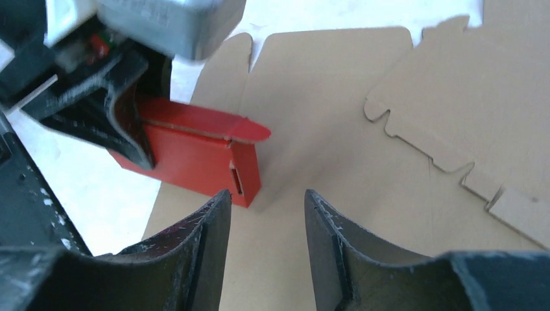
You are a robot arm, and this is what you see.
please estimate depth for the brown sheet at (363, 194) About 236 mm
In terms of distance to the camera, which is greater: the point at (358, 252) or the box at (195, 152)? The box at (195, 152)
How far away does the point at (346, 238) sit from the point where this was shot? About 84 mm
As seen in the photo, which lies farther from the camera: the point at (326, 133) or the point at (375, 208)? The point at (326, 133)
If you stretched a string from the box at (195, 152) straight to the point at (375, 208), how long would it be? About 149 mm
